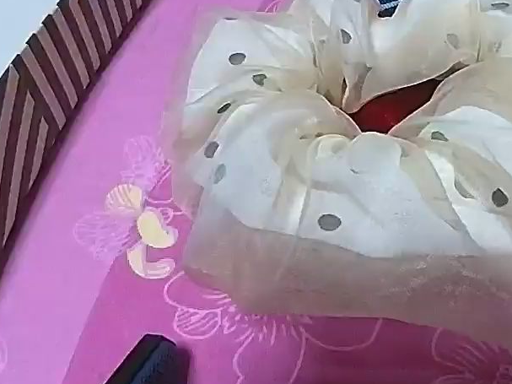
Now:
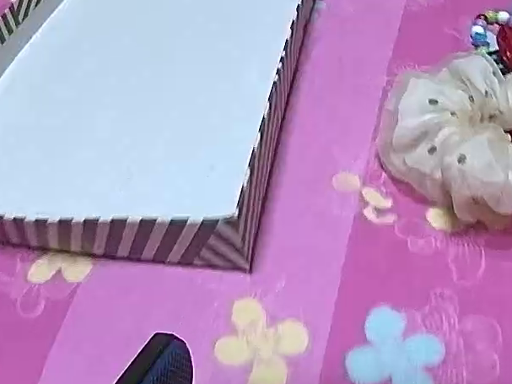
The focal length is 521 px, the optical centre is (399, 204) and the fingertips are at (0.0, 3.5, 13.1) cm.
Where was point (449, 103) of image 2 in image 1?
[266, 58]
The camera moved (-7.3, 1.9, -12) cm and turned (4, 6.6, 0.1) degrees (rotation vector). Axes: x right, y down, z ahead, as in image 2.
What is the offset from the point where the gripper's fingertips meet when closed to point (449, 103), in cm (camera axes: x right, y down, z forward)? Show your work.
Match in image 1: (266, 58)
Lens distortion: small
Without the rotation = (266, 58) rotated by (-4, -6.6, -0.1) degrees = (203, 92)
Disparity in x = 203 - 449 = -246 px
Pixels from centre = 203 - 399 = -196 px
Depth = (focal length * move right - pixels from centre * move ahead) / disparity = (521 * (-7.3) - (-196) * (-12)) / (-246) = (-3803.3 - 2352) / (-246) = -6155.3 / (-246) = 25.0 cm
Right of the camera = (x - centre x) * depth / focal length = (449 - 399) * 25.0 / 521 = 2.4 cm
Down from the camera = (y - centre y) * depth / focal length = (103 - 204) * 25.0 / 521 = -4.8 cm
Offset = (right, down, depth) - fingertips = (2.4, -4.8, 25.0) - (0.0, 3.5, 13.1) = (2.4, -8.3, 11.9) cm
Would the fingertips close on that exact spot? no
